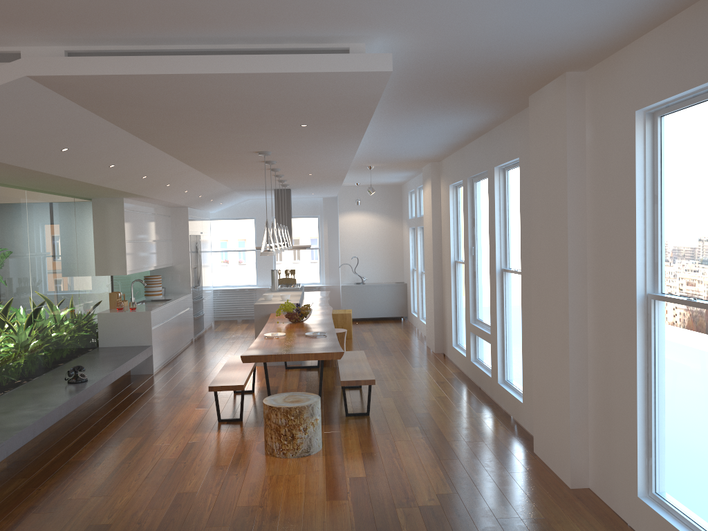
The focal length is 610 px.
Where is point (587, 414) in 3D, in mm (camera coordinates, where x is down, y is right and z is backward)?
(976, 1528, -4016)

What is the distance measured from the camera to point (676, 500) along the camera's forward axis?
3.17 metres

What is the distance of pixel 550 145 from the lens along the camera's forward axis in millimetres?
4206

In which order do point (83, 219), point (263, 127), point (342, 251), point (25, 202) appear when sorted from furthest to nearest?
1. point (342, 251)
2. point (83, 219)
3. point (25, 202)
4. point (263, 127)

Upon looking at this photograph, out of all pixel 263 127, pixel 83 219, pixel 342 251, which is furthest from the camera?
pixel 342 251

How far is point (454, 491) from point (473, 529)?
1.69 ft

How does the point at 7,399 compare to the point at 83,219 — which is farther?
the point at 83,219

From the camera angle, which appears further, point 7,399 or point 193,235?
point 193,235

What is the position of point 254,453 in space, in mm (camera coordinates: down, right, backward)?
(1490, -793, -4868)

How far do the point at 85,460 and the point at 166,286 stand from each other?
5.74 meters

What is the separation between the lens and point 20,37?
2.98 meters

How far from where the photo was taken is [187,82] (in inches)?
126

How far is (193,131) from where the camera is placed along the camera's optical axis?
4.63m

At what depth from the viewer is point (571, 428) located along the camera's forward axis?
13.2 feet

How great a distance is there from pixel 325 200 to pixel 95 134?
28.4 feet

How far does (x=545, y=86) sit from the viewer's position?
425 centimetres

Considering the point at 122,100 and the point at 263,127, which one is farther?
the point at 263,127

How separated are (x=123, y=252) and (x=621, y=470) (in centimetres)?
631

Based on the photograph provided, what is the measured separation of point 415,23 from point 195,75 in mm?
1116

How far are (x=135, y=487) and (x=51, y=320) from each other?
2.98m

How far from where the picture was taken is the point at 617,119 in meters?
3.52

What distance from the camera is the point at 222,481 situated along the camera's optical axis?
14.2ft

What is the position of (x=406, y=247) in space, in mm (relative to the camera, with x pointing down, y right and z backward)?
(-364, 1037, -12178)
